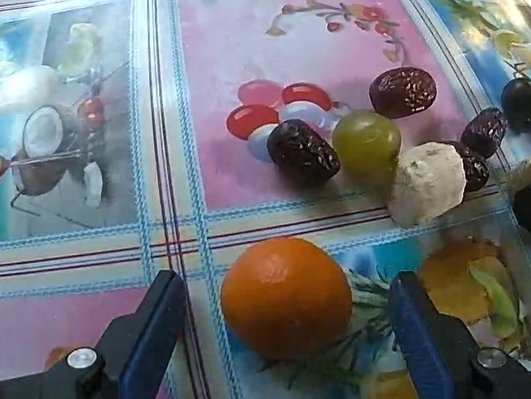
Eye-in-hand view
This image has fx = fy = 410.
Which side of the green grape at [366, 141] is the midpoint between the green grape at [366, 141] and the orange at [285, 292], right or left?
Left.
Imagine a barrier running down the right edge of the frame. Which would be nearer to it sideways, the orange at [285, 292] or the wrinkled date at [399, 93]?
The wrinkled date.
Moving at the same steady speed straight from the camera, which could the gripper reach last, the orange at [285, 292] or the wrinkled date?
The wrinkled date.
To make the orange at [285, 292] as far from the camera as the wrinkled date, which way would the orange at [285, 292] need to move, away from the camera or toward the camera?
Away from the camera.
